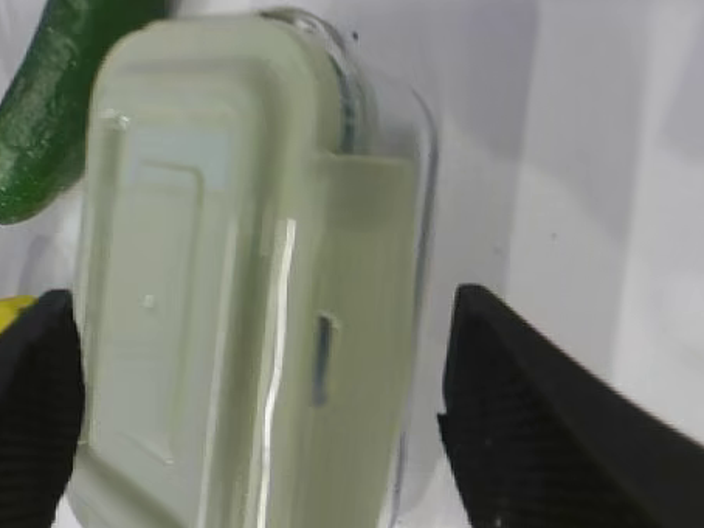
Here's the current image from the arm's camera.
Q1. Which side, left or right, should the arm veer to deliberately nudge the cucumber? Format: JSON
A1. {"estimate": "left"}

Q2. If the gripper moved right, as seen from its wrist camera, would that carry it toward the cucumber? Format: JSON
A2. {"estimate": "no"}

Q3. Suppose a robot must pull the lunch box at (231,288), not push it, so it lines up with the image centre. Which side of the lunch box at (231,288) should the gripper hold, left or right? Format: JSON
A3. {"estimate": "right"}

